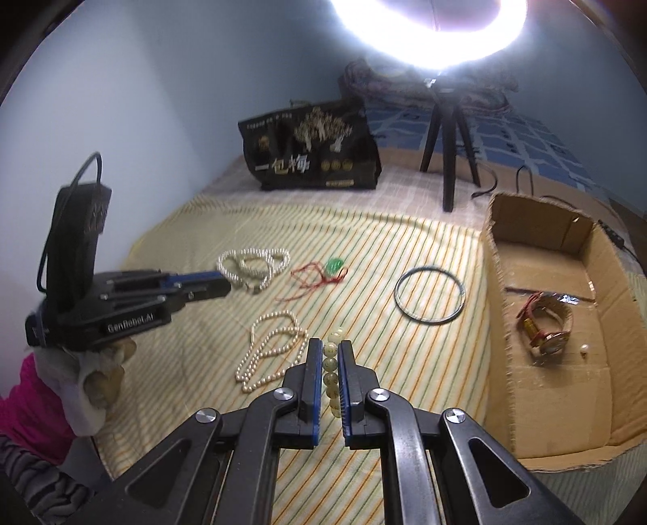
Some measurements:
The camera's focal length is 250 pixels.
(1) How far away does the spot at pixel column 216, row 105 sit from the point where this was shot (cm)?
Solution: 48.4cm.
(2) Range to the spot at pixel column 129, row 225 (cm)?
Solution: 41.0cm.
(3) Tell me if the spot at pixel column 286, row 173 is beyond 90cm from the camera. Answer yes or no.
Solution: No.
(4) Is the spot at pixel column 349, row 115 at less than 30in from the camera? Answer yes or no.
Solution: Yes.
